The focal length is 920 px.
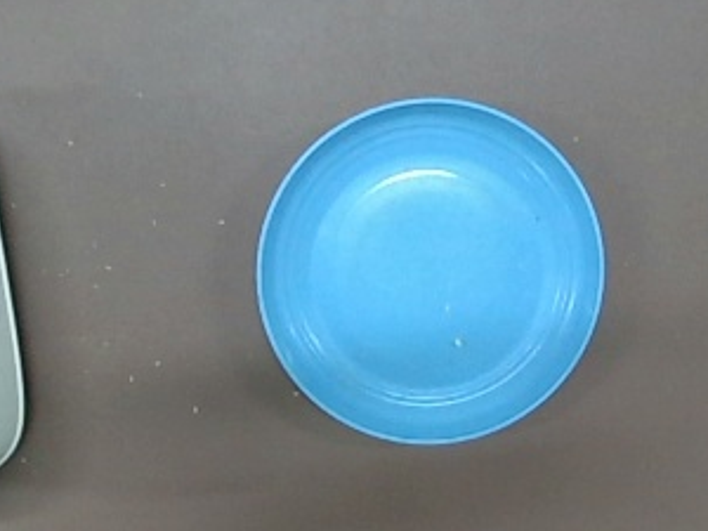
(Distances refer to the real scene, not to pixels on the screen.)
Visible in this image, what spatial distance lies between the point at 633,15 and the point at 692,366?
210 mm

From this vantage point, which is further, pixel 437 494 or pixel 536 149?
pixel 437 494

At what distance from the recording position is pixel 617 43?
53.3cm

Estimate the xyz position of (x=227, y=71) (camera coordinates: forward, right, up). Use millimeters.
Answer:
(533, -72, 109)

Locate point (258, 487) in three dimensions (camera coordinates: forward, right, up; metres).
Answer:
(0.560, -0.059, -0.138)

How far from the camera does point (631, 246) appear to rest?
546 millimetres

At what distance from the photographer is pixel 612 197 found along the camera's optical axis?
543mm

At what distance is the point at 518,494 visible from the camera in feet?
1.84

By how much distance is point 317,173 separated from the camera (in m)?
0.52

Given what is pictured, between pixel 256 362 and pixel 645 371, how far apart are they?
0.780 feet

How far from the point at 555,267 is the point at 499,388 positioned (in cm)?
7.8

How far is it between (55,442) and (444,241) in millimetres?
267

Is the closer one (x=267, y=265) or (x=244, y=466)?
(x=267, y=265)

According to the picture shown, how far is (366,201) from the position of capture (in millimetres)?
533

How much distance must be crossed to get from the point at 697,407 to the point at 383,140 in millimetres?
253

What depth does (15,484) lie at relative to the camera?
21.99 inches

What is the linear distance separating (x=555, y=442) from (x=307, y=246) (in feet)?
0.64

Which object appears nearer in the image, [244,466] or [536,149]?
[536,149]

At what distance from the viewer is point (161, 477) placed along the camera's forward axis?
559mm

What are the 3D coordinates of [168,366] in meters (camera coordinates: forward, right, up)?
(0.551, -0.112, -0.062)

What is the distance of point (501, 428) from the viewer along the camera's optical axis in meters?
0.53
